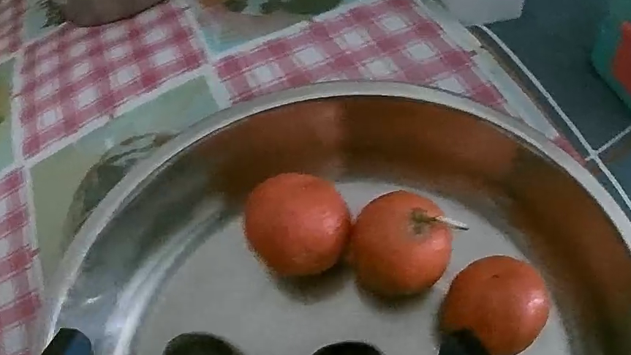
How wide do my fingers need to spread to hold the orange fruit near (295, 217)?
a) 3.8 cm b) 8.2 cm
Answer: a)
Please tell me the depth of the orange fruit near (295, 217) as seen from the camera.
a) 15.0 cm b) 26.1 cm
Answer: a)
